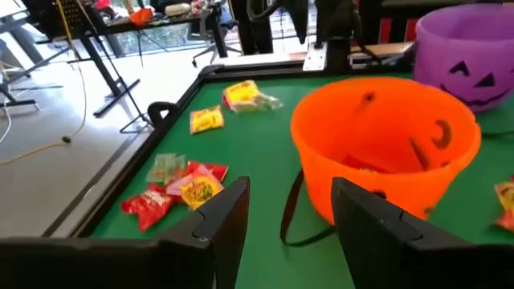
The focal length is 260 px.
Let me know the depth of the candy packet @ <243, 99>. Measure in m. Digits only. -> 0.592
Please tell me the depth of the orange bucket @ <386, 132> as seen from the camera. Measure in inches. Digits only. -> 14.2
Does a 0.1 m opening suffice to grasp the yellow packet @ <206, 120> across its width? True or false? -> True
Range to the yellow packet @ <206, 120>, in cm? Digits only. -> 56.2
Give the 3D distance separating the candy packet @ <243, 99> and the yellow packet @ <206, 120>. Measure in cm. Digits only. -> 9.9
